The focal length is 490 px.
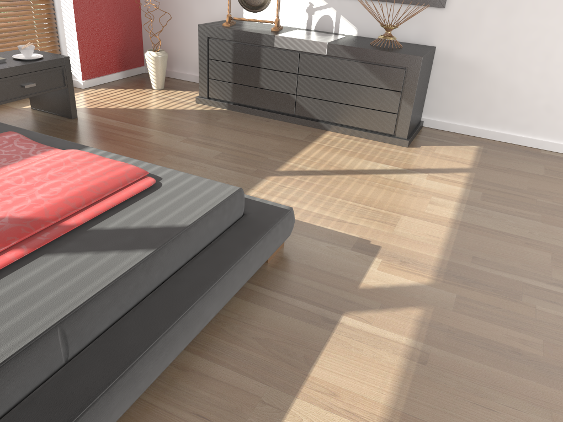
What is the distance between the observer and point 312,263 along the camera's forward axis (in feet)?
6.70

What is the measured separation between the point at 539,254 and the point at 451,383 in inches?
40.3

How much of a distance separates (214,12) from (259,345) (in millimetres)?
3433

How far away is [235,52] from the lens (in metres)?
3.67

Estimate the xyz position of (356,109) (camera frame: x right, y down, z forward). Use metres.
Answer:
(0.53, -0.72, 3.45)

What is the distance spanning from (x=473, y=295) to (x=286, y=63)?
7.38 ft

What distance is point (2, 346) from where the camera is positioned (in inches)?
43.7

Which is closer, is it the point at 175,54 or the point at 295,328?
the point at 295,328

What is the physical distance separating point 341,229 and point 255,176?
2.30 ft

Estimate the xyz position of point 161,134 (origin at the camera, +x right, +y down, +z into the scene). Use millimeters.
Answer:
(-804, -510, 3278)

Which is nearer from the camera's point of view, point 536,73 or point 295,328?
point 295,328

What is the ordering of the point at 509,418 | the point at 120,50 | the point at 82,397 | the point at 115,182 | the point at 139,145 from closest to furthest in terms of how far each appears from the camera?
the point at 82,397 → the point at 509,418 → the point at 115,182 → the point at 139,145 → the point at 120,50

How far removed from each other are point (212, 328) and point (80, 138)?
1.99 meters

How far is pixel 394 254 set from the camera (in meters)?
2.15

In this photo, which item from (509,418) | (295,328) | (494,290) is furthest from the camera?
(494,290)

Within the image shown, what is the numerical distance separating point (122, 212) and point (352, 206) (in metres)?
1.24

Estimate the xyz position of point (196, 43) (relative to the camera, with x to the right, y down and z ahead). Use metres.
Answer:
(-0.77, -1.52, 4.42)

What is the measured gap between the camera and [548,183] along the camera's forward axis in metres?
2.98

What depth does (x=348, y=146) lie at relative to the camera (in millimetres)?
3322

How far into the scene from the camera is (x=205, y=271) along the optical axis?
163cm

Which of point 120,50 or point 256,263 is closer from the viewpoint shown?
point 256,263

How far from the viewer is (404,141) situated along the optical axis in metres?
3.37

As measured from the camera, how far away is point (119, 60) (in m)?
4.45
